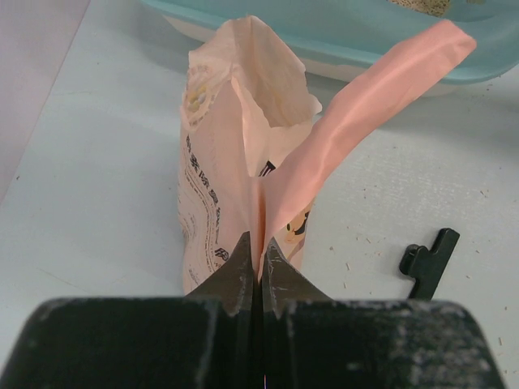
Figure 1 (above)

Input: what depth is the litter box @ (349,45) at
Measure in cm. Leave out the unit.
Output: 30.4
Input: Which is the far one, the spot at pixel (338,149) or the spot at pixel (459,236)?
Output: spot at pixel (459,236)
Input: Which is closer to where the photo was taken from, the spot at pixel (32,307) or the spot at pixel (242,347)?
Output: spot at pixel (242,347)
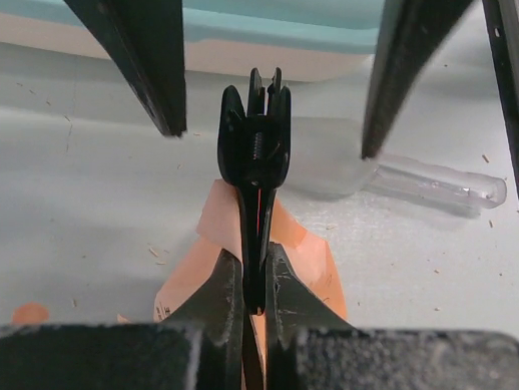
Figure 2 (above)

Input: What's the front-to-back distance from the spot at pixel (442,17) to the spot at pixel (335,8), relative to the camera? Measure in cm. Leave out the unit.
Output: 16.2
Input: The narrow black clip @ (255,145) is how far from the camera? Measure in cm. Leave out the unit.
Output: 13.4
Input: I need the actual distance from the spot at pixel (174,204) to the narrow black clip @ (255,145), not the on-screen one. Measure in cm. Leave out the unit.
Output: 17.9
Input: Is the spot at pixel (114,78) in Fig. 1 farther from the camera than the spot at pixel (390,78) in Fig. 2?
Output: yep
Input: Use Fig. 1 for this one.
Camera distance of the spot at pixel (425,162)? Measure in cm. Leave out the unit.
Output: 37.4
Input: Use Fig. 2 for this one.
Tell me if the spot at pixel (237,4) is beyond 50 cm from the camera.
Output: nope
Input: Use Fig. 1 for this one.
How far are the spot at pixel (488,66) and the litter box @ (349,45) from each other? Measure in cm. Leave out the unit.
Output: 12.7
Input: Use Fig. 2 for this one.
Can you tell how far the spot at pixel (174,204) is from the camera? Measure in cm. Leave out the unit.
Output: 29.9
